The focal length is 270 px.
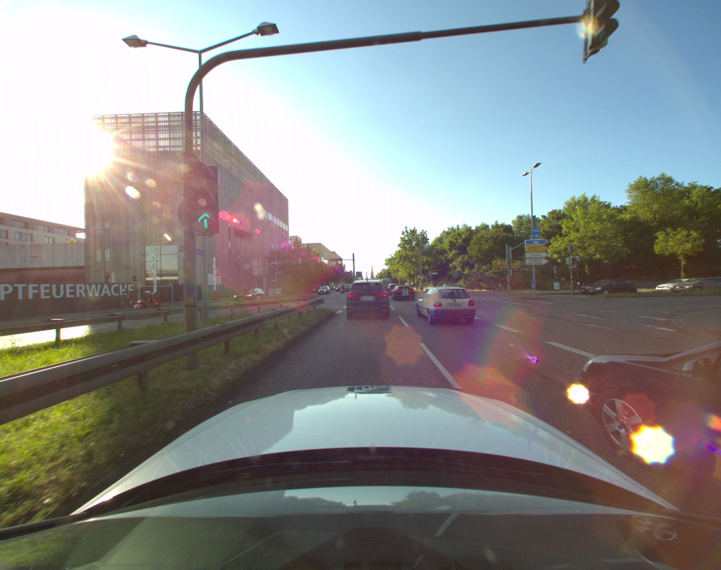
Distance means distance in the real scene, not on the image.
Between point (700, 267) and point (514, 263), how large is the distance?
24.8 m

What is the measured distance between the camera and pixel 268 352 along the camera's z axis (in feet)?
18.4

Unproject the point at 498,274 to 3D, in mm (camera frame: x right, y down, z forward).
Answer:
(22732, -1456, 46321)

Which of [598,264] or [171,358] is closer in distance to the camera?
[171,358]

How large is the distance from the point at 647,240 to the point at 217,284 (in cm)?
6459

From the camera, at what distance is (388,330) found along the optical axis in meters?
9.20

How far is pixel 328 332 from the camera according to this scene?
9147mm

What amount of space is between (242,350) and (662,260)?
56.6 m

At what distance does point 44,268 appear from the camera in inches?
1556

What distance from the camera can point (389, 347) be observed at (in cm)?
678

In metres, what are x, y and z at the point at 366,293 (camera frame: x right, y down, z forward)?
(0.05, 0.40, 11.17)

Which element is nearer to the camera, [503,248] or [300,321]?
[300,321]

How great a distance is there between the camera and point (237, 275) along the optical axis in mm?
48050

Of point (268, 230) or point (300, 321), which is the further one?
point (268, 230)

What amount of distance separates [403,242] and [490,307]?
121ft

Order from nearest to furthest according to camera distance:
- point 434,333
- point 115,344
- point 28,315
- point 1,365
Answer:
point 1,365 → point 115,344 → point 434,333 → point 28,315

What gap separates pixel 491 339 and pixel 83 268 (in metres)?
58.3

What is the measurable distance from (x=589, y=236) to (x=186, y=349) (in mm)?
38781

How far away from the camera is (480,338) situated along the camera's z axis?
295 inches

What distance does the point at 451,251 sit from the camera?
210ft

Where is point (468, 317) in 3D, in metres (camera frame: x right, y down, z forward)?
(3.55, 1.16, 9.35)

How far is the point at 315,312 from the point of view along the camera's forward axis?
1288cm

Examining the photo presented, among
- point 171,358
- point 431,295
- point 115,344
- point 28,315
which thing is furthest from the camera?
point 28,315
